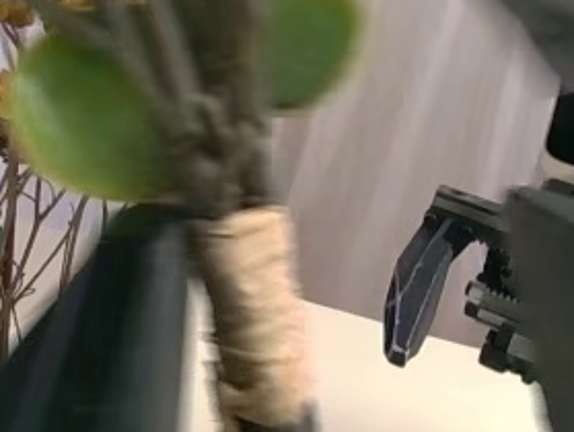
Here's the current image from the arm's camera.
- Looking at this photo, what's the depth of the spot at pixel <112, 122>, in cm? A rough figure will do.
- I'd estimate 10 centimetres.
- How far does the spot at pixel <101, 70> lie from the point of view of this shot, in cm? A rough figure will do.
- Looks like 10 centimetres.
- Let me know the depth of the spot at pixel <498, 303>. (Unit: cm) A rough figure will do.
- The spot at pixel <498, 303> sits about 30 centimetres away.
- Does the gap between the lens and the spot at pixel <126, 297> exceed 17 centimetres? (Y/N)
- N
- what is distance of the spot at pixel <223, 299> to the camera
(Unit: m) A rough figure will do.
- Close to 0.10 metres.
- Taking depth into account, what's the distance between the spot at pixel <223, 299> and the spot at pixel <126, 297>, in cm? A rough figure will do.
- My estimate is 2 centimetres.
